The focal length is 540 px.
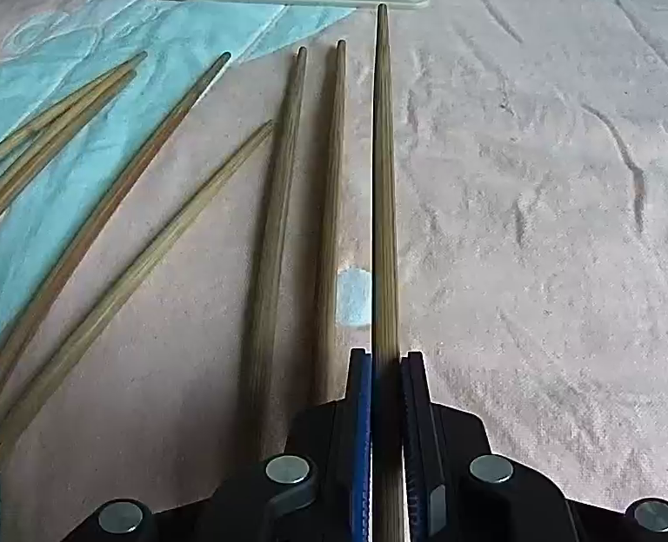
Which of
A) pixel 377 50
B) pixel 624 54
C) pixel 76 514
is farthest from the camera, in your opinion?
pixel 624 54

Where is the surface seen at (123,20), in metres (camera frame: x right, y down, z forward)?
(-0.138, -0.157, 0.297)

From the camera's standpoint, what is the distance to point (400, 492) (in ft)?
0.362

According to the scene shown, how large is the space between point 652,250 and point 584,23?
184 mm

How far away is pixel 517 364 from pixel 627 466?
48 mm

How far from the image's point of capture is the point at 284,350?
6.35 inches

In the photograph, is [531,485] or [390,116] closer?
[531,485]

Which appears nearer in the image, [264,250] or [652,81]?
[264,250]

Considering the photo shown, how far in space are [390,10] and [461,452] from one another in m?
0.272

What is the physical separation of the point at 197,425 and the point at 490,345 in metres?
0.092

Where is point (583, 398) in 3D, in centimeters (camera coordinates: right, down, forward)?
(7.4, 4.0, 14.6)

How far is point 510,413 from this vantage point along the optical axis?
0.480 ft

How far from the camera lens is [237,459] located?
0.467ft

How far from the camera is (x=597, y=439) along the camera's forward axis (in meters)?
0.138

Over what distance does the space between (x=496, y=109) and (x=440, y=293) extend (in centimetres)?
10.5

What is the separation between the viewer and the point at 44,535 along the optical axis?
12.7 centimetres

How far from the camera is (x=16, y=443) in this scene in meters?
0.143

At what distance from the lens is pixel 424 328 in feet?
0.541

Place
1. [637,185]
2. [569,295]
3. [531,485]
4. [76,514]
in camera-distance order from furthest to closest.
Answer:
[637,185], [569,295], [76,514], [531,485]

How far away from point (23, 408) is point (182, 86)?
0.553 feet

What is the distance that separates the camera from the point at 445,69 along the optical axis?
24.7 centimetres

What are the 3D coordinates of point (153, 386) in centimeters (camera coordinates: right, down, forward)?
(-5.6, 3.6, 15.6)

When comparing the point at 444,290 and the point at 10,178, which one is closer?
the point at 444,290
